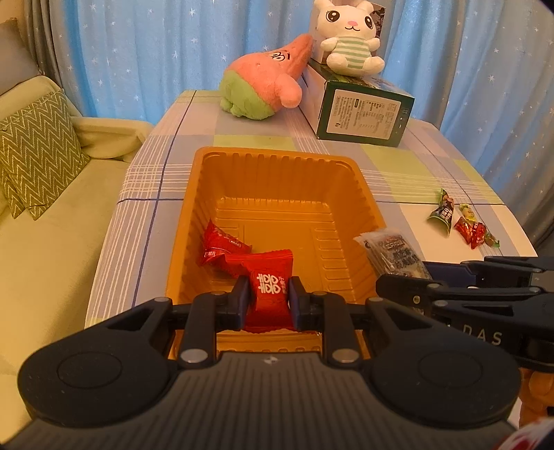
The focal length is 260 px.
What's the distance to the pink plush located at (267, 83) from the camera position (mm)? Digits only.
455
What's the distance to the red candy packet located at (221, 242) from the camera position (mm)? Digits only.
249
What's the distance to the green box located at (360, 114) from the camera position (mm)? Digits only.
461
